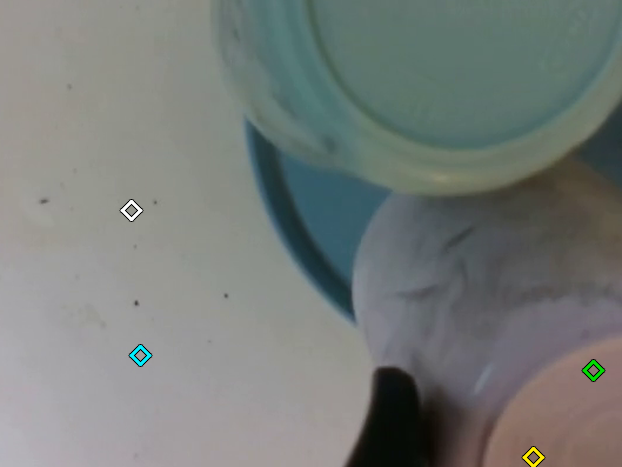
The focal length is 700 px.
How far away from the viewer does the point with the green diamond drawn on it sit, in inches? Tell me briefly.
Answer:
The camera is 3.8 inches from the point with the green diamond drawn on it.
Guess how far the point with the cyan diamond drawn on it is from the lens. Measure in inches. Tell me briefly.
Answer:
Maybe 10.1 inches.
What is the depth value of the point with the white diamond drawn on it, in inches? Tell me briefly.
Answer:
Maybe 9.8 inches.
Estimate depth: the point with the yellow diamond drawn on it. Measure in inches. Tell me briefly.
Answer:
Roughly 3.8 inches from the viewpoint.
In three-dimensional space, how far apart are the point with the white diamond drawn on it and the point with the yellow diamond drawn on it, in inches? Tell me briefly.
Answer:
They're about 7.2 inches apart.
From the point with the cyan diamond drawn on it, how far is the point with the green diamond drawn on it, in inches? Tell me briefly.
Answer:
roughly 7.5 inches
